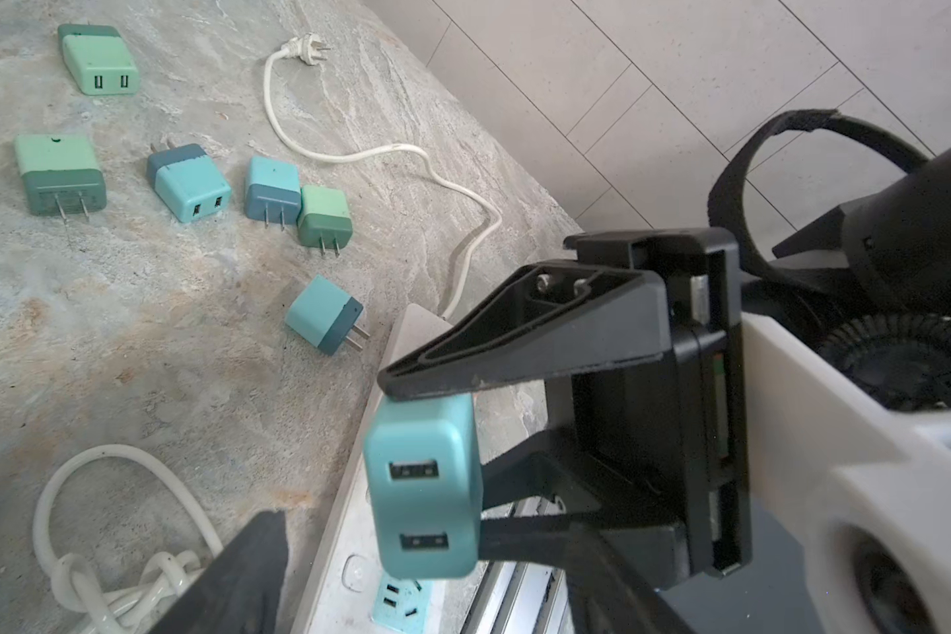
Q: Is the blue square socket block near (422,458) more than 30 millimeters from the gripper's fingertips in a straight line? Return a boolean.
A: false
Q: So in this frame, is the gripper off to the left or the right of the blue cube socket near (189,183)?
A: right
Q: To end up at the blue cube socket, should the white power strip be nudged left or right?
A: left
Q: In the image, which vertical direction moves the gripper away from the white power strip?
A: up
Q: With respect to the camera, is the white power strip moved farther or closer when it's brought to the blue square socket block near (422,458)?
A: closer
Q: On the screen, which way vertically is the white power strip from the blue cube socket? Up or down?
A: down
